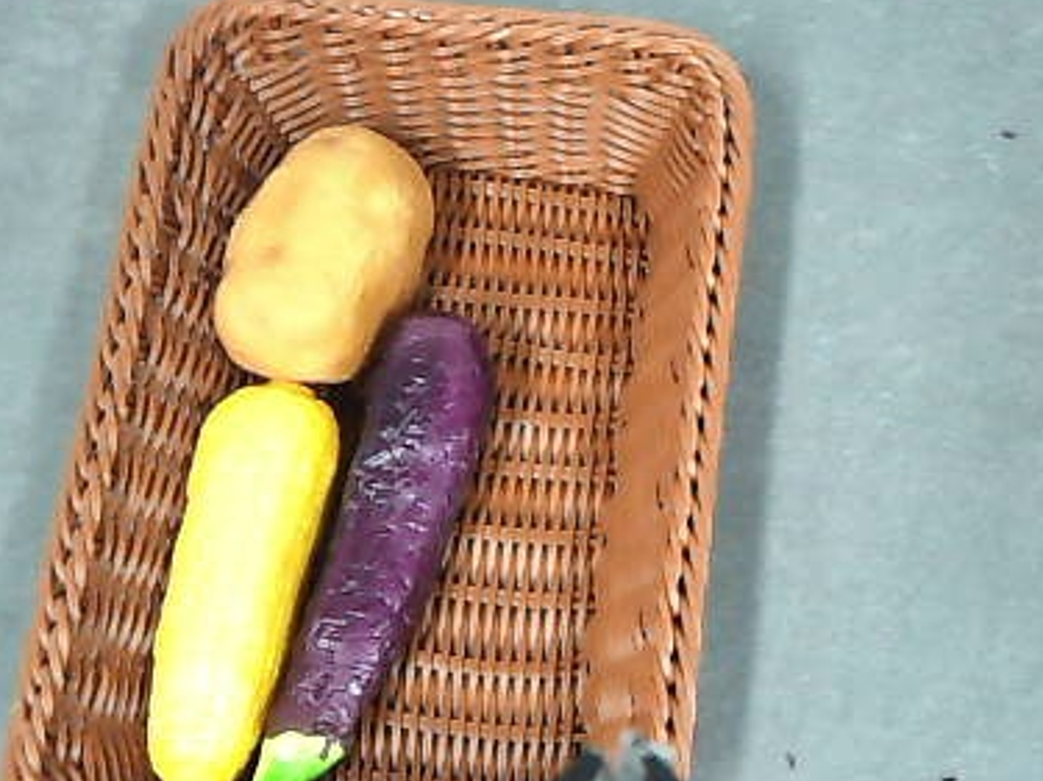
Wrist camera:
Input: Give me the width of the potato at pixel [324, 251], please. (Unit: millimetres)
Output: 59 mm
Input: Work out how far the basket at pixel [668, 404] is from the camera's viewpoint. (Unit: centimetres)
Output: 40.5 cm
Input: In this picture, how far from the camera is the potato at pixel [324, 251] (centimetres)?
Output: 39.5 cm
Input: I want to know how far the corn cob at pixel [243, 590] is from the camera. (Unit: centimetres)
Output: 37.9 cm
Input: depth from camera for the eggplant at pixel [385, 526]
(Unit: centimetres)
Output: 39.0 cm
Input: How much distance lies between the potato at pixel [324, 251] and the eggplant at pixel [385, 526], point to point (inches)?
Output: 3.5 in
